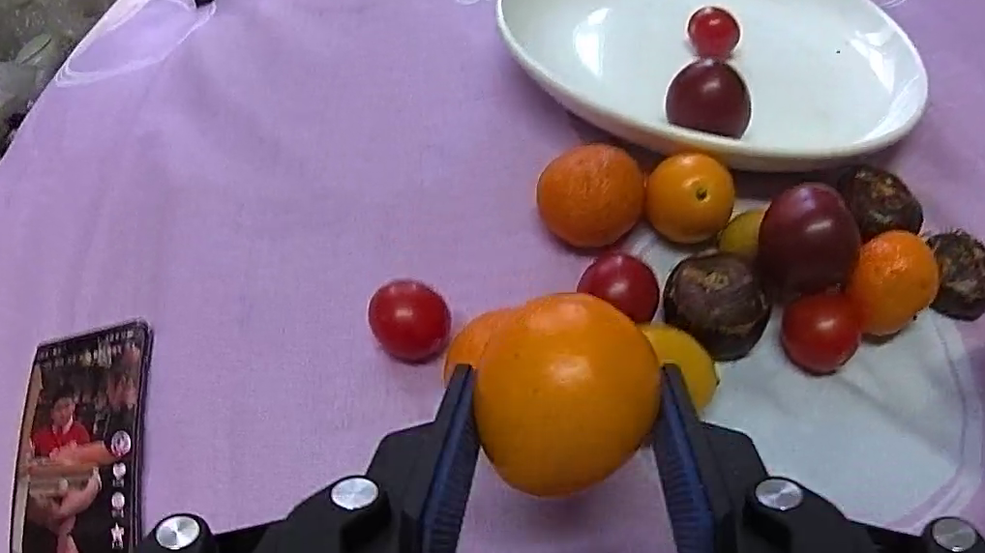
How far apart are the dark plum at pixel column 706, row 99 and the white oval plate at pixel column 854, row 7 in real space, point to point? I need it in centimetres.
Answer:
The straight-line distance between the dark plum at pixel column 706, row 99 and the white oval plate at pixel column 854, row 7 is 19.7 cm.
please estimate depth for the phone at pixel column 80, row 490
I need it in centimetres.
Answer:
The camera is separated from the phone at pixel column 80, row 490 by 15.5 cm.
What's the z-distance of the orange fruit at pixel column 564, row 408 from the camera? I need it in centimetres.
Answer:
The orange fruit at pixel column 564, row 408 appears at a camera distance of 9.7 cm.
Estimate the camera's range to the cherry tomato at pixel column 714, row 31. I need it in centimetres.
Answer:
In camera coordinates, the cherry tomato at pixel column 714, row 31 has a depth of 32.1 cm.
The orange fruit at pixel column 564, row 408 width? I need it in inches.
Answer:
Side to side, the width of the orange fruit at pixel column 564, row 408 is about 1.4 in.
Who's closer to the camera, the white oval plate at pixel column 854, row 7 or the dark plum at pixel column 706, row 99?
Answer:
Of the white oval plate at pixel column 854, row 7 and the dark plum at pixel column 706, row 99, the one in front from the camera's view is the dark plum.
